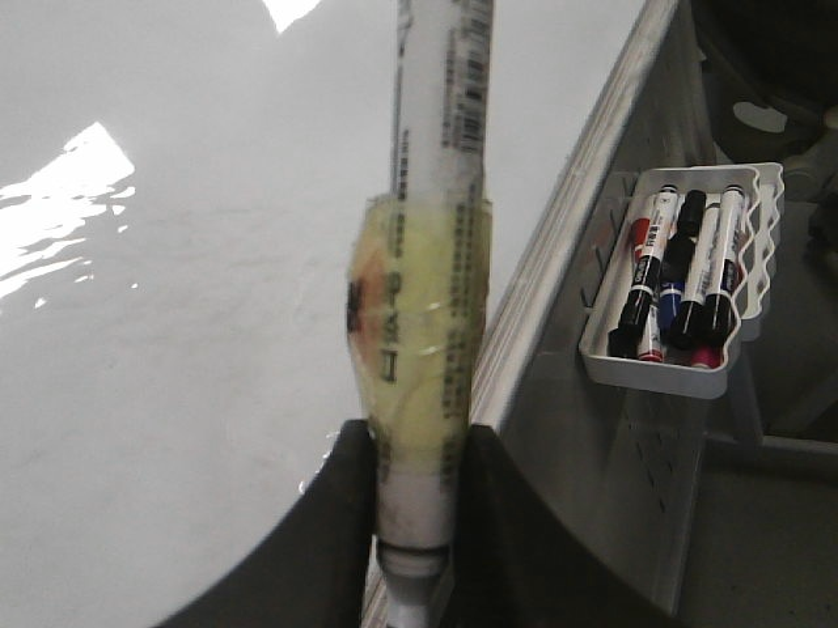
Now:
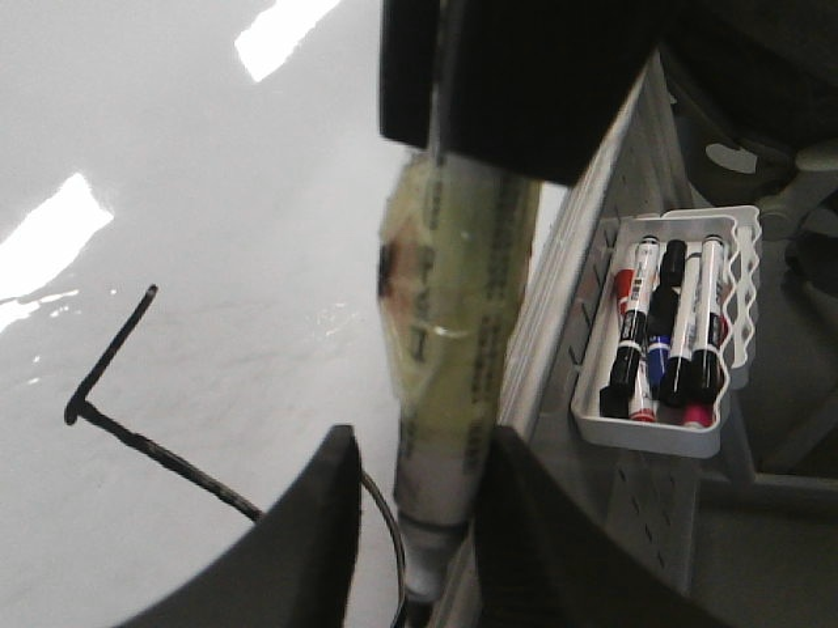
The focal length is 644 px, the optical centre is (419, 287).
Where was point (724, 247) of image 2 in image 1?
[744, 198]
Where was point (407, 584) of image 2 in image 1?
moved
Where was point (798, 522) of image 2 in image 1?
[802, 487]
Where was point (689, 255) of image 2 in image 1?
[708, 206]
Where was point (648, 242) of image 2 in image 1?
[667, 191]
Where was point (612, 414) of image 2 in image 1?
[620, 354]
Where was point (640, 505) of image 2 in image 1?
[644, 451]
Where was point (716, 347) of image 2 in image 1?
[729, 292]
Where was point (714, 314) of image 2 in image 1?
[729, 261]
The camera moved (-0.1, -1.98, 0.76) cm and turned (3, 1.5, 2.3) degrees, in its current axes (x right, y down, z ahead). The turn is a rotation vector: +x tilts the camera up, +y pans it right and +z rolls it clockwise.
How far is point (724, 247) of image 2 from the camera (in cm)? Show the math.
Match in image 1: (744, 198)
Lens distortion: small
Without the rotation = (744, 198) rotated by (-3, -1.5, -2.3) degrees = (718, 221)
Shift in y = 221 - 247 = -26 px
Pixels from centre = 221 - 287 = -66 px
Depth = (focal length * move down - pixels from centre * move ahead) / shift = (644 * (-1.98) - (-66) * 0.76) / (-26) = (-1275.12 - (-50.16)) / (-26) = -1224.96 / (-26) = 47.1 cm
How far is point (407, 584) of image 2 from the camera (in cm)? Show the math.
Match in image 1: it moved, so can't triangulate
Estimated depth: about 12.1 cm
